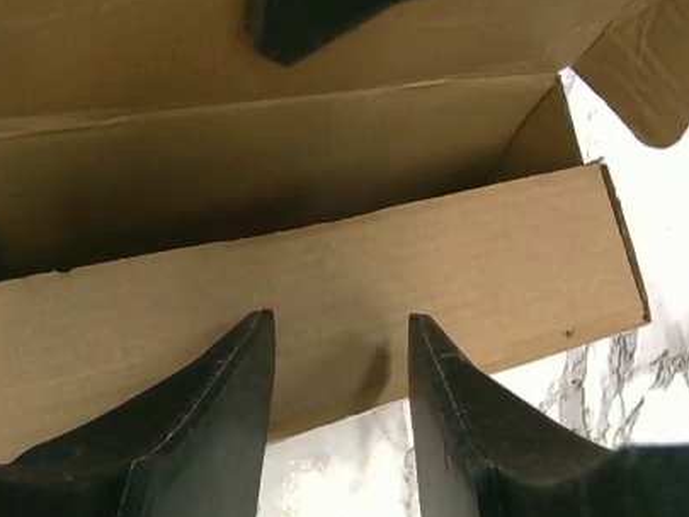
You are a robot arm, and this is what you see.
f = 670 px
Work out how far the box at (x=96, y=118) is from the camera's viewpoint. 145 mm
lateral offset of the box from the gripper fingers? Left 53 mm
